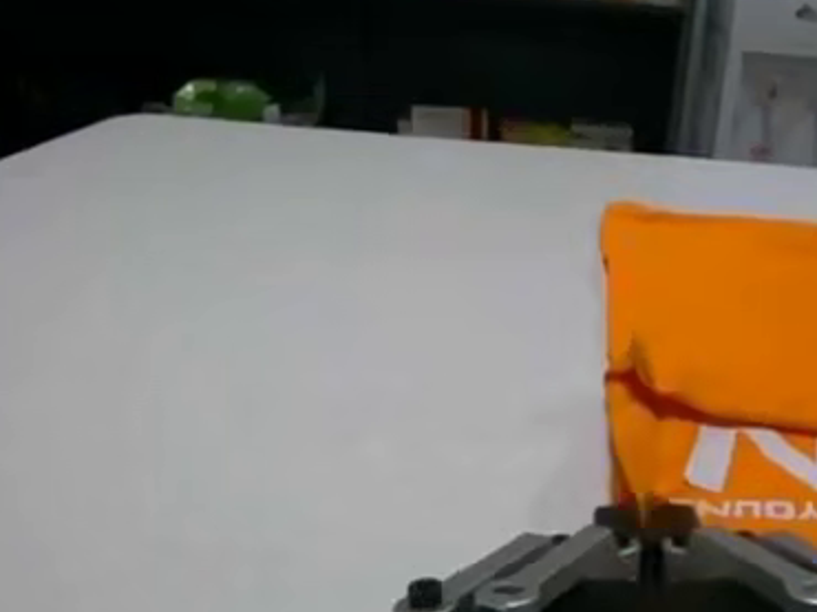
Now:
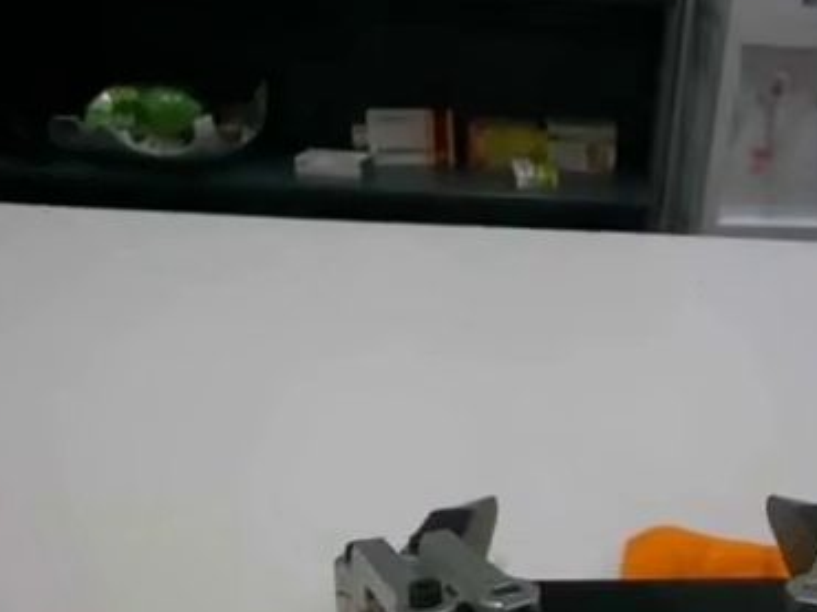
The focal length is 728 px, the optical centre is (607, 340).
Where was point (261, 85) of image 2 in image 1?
[320, 82]
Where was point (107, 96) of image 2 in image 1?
[190, 87]
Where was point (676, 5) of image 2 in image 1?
[687, 20]
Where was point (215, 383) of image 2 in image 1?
[329, 206]
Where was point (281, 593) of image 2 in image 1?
[380, 285]
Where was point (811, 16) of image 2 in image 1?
[803, 29]
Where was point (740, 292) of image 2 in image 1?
[691, 186]
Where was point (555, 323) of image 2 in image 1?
[555, 193]
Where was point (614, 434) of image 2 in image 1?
[588, 241]
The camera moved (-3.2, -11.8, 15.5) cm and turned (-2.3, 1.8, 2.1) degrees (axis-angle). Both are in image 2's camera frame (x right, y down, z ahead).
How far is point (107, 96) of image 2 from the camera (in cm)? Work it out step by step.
Same point in image 1: (190, 87)
Lens distortion: small
With the camera's turn undone = (190, 87) rotated by (2.3, -1.8, -2.1) degrees = (143, 65)
Disparity in x = 143 - 107 = 36 px
Pixels from centre = 143 - 607 = -464 px
Depth = (focal length * move right - pixels from centre * move ahead) / disparity = (728 * (-3.2) - (-464) * 15.5) / 36 = (-2329.6 - (-7192)) / 36 = 4862.4 / 36 = 135.1 cm
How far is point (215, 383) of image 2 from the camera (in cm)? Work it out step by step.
Same point in image 1: (329, 206)
Lens distortion: small
With the camera's turn undone = (329, 206) rotated by (2.3, -1.8, -2.1) degrees = (295, 185)
Disparity in y = 185 - 383 = -198 px
Pixels from centre = 185 - 340 = -155 px
Depth = (focal length * move down - pixels from centre * move ahead) / disparity = (728 * (-11.8) - (-155) * 15.5) / (-198) = (-8590.4 - (-2402.5)) / (-198) = -6187.9 / (-198) = 31.3 cm
